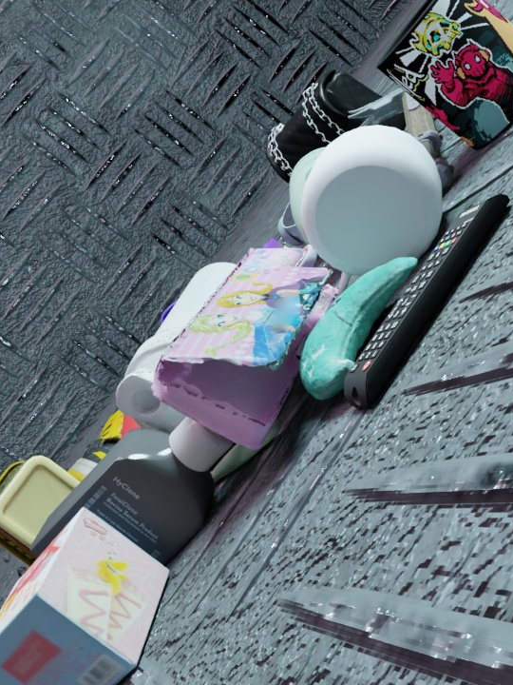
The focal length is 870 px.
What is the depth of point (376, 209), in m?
0.572
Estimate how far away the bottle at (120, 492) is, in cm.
63.2
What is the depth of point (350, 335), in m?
0.535
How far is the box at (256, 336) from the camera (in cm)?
62.5
